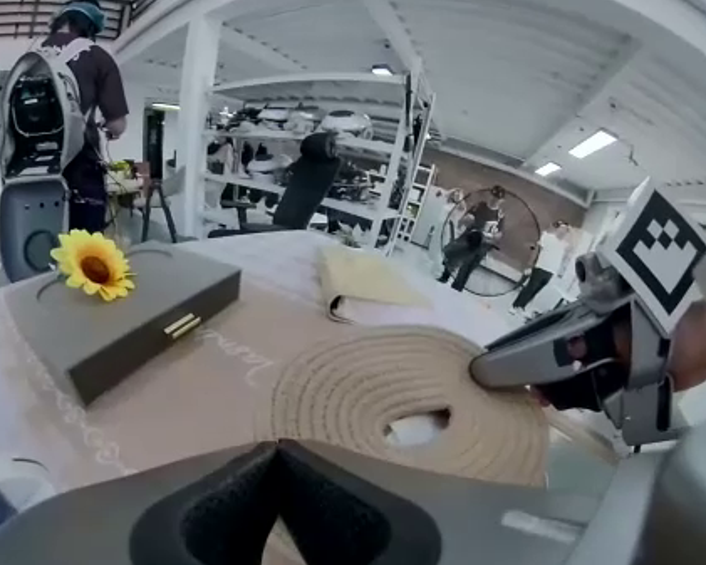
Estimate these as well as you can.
Is the point at (396, 379) or the point at (208, 240) the nearer one?
Answer:
the point at (396, 379)
Can you tell how far the point at (99, 461) is from the camera?
Answer:
0.088 meters
How much distance separates the camera from the point at (435, 349)?
Answer:
0.217 meters
What's the camera's distance to the point at (160, 259)?
Answer:
0.273 meters
Depth of the point at (289, 113) from the viewer?
Answer:
1.793 meters
the depth at the point at (477, 404)?
Answer:
0.191 meters
